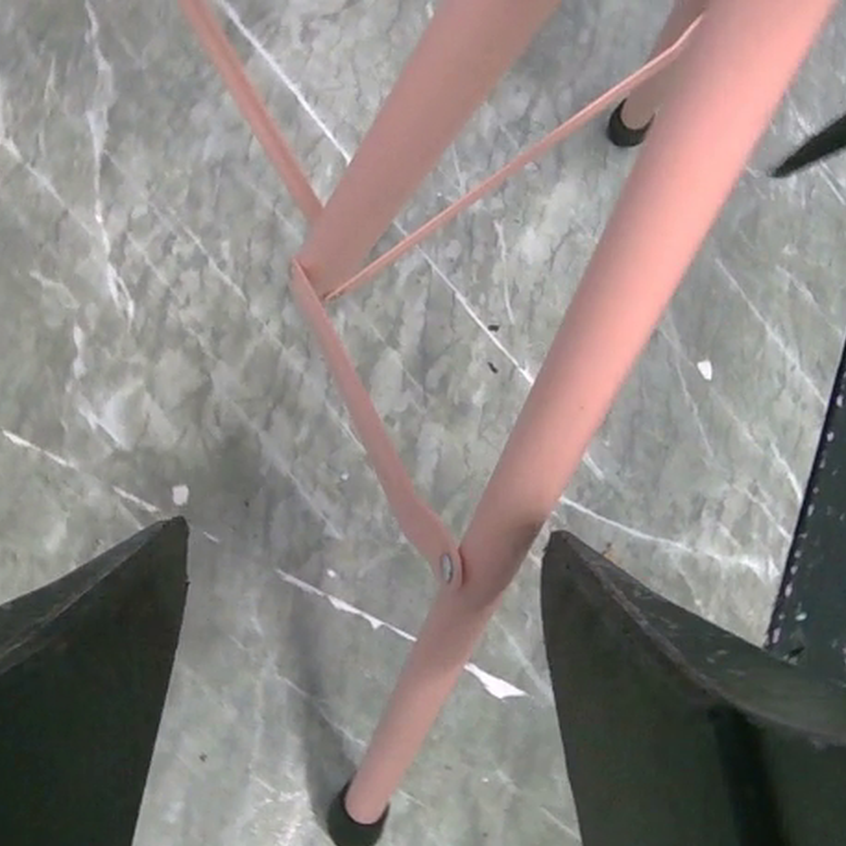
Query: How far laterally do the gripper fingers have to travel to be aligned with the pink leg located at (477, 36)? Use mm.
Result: right: 21 millimetres
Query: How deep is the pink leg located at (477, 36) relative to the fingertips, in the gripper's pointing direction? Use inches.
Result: approx. 3.3 inches
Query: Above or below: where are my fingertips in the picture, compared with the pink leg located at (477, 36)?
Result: below
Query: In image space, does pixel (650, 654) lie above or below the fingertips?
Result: below
